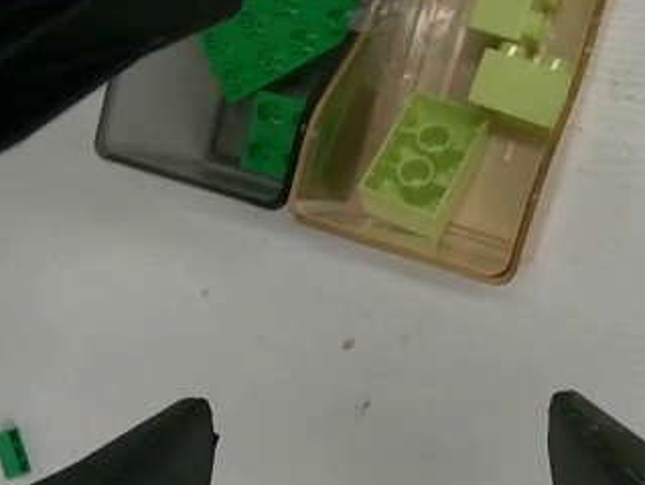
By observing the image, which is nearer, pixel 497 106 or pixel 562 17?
pixel 497 106

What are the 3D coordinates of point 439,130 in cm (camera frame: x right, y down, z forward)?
(4.4, -4.2, 30.4)

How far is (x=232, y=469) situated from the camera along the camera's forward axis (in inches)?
14.02

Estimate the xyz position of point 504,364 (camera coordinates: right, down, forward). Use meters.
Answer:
(0.072, 0.048, 0.309)

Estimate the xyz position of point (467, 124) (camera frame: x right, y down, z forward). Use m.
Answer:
(0.055, -0.044, 0.301)

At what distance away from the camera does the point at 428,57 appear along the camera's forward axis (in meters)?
0.320

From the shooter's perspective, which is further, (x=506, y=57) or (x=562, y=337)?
(x=562, y=337)

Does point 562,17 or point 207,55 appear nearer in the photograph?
point 562,17

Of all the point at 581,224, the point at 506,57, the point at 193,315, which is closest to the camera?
the point at 506,57

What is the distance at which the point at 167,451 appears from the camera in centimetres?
12.2

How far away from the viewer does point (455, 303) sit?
317 mm

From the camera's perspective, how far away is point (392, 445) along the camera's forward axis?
327 millimetres

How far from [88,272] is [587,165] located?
230mm

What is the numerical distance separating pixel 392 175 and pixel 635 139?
0.300 ft

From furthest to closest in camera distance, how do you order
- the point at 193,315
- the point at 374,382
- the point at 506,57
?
the point at 193,315 → the point at 374,382 → the point at 506,57

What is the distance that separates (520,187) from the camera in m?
0.306

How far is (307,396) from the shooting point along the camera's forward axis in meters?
0.342

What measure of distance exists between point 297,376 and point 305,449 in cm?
3.2

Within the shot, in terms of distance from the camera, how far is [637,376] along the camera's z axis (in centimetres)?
28.9

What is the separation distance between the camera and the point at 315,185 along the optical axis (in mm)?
287

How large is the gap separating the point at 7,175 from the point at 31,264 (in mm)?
44

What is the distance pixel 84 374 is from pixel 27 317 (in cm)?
4.1

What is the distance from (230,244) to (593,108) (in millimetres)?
161
